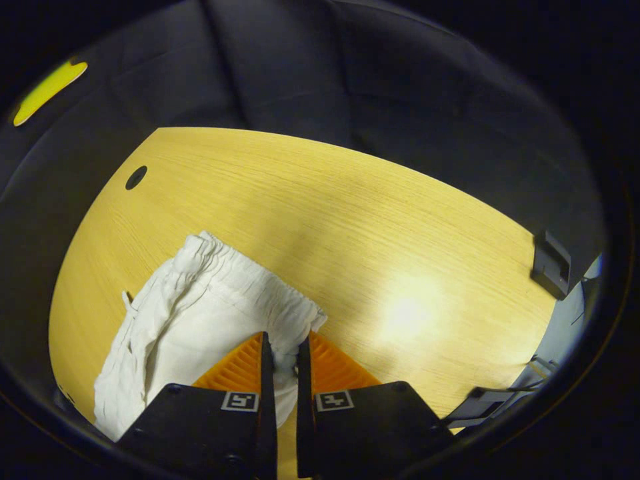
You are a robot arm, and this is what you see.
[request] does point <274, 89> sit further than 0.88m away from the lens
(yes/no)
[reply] no
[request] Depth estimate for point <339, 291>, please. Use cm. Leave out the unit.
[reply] 15
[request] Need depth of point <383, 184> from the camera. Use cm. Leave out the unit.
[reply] 19
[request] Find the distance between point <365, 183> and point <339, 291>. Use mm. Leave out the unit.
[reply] 116
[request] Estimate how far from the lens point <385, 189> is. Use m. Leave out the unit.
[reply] 0.19
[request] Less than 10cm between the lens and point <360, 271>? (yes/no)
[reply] no
